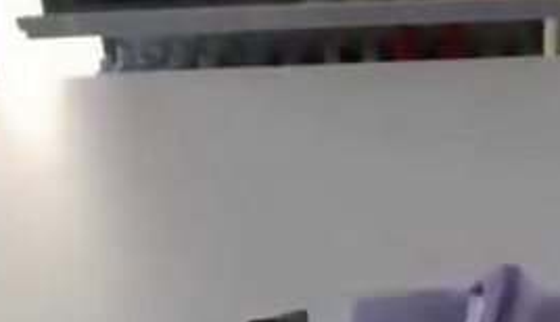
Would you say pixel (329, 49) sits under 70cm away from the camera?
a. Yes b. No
b. No
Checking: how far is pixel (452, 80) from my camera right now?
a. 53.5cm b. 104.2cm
a. 53.5cm
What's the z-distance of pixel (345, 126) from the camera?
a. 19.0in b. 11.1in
a. 19.0in
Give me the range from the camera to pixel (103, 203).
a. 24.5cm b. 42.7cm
b. 42.7cm
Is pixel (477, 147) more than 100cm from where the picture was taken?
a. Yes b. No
b. No
